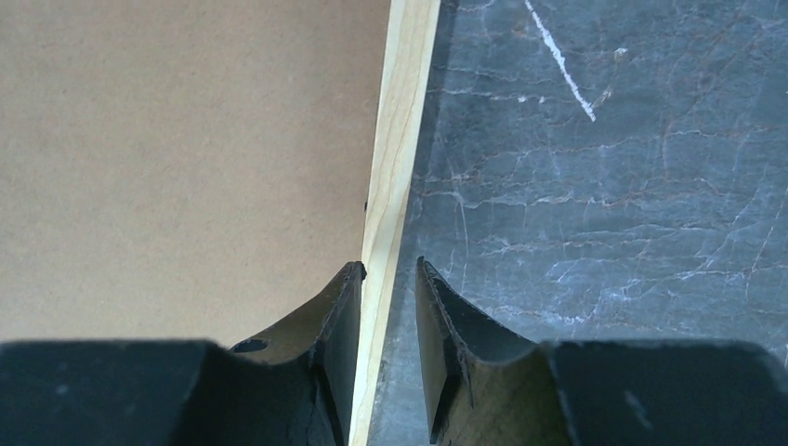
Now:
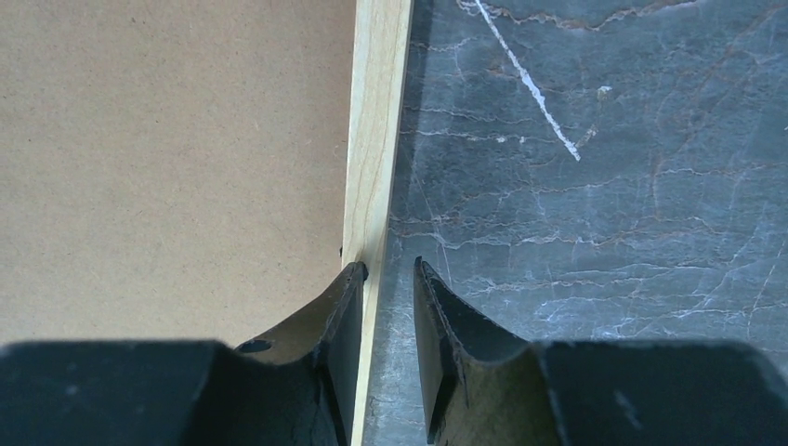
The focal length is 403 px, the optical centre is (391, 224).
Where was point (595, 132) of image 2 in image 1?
[610, 93]
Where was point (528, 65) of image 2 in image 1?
[550, 26]
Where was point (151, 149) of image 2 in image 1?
[183, 102]
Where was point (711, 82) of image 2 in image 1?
[720, 45]
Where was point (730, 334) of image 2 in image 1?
[730, 296]
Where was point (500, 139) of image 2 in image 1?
[521, 99]
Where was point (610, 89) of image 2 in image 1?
[626, 51]
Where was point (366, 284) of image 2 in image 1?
[387, 242]
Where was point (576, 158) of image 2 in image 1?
[592, 118]
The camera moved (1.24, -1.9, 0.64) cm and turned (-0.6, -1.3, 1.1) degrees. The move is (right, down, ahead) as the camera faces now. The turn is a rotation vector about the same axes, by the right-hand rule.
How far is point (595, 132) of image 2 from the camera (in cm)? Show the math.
Same point in image 1: (610, 93)
Lens distortion: small
With the camera's turn undone = (610, 93) rotated by (0.6, 1.3, -1.1) degrees = (620, 82)
Disparity in y = 82 − 132 = -50 px
Pixels from centre = 82 − 224 = -142 px
Depth = (focal length × move down − pixels from centre × move ahead) / disparity = (403 × (-1.9) − (-142) × 0.64) / (-50) = (-765.7 − (-90.88)) / (-50) = -674.82 / (-50) = 13.5 cm
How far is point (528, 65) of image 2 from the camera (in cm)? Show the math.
Same point in image 1: (550, 26)
Lens distortion: small
With the camera's turn undone = (550, 26) rotated by (0.6, 1.3, -1.1) degrees = (558, 16)
Disparity in y = 16 − 65 = -49 px
Pixels from centre = 16 − 224 = -208 px
Depth = (focal length × move down − pixels from centre × move ahead) / disparity = (403 × (-1.9) − (-208) × 0.64) / (-49) = (-765.7 − (-133.12)) / (-49) = -632.58 / (-49) = 12.9 cm
